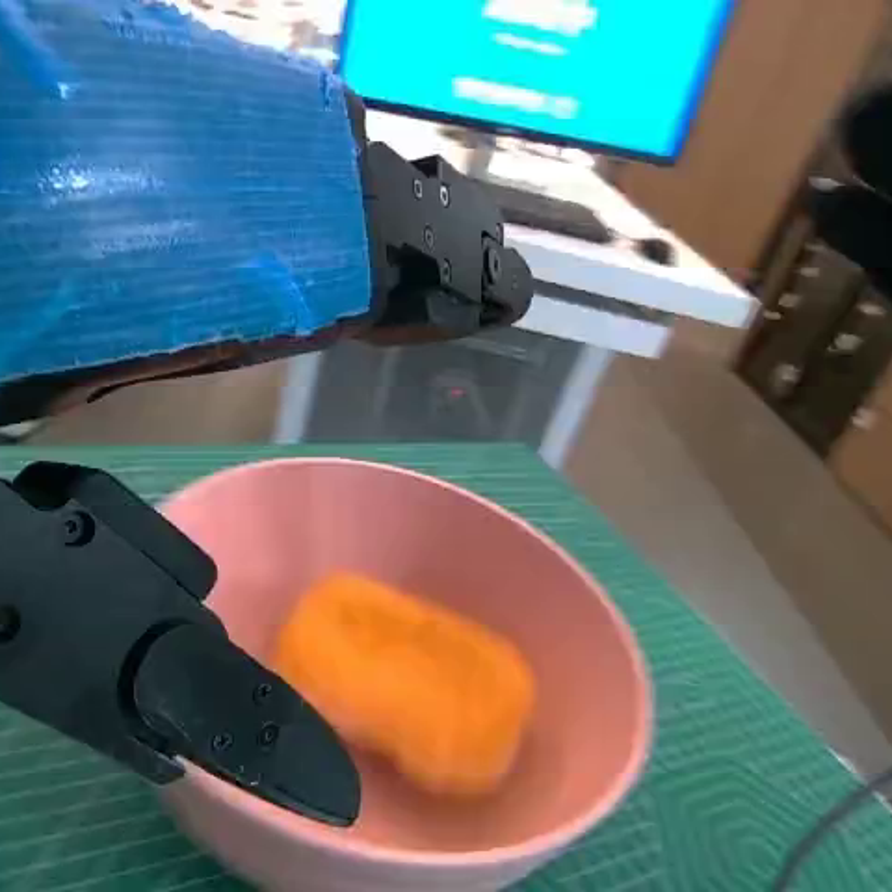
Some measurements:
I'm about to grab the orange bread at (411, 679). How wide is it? approximately 2.6 in
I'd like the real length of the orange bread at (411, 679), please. approximately 4.1 in
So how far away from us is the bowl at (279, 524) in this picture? approximately 13.0 in
